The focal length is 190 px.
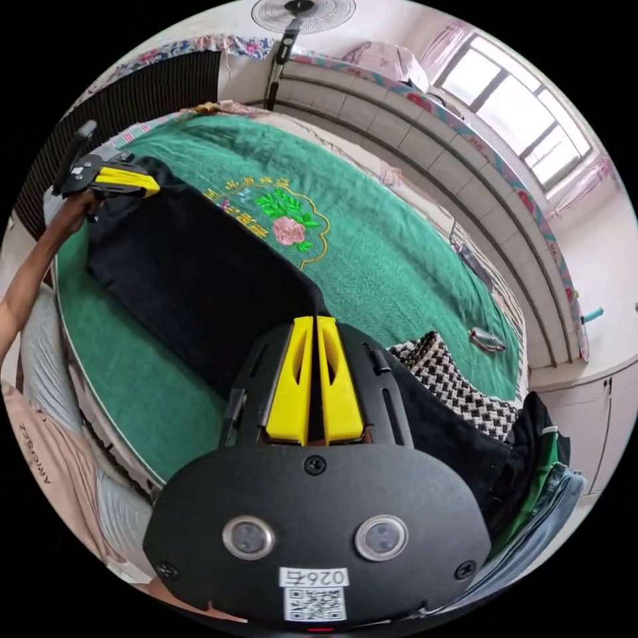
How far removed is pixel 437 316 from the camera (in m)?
0.396

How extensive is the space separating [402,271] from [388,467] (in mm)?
420

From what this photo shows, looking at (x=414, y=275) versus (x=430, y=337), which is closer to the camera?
(x=430, y=337)

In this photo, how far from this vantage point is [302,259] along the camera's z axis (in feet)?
1.094

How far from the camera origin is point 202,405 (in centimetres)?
22.8

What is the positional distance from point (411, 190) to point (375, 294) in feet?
1.790

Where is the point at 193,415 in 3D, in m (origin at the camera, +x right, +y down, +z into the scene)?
(-0.190, 0.137, 0.219)

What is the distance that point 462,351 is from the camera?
0.391 m

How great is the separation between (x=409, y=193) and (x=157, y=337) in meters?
0.813

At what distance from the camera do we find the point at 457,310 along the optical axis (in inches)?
16.89

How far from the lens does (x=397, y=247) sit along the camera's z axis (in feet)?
1.352

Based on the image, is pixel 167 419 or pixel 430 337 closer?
pixel 167 419

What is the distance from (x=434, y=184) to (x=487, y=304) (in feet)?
3.487

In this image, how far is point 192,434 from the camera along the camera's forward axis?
209mm

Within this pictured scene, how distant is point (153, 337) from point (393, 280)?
458mm

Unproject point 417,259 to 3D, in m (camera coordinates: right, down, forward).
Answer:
(0.241, -0.158, 0.419)

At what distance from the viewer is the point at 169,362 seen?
0.758 feet

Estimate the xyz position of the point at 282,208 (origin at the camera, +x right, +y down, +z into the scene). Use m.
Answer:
(-0.085, -0.249, 0.360)

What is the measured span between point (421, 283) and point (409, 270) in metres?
0.044

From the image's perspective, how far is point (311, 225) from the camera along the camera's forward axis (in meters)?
0.363

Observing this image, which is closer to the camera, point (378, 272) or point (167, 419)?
point (167, 419)

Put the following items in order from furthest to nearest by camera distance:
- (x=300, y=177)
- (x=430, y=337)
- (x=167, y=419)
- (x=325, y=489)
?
(x=300, y=177) > (x=430, y=337) > (x=167, y=419) > (x=325, y=489)

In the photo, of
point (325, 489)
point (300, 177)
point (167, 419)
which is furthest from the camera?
point (300, 177)
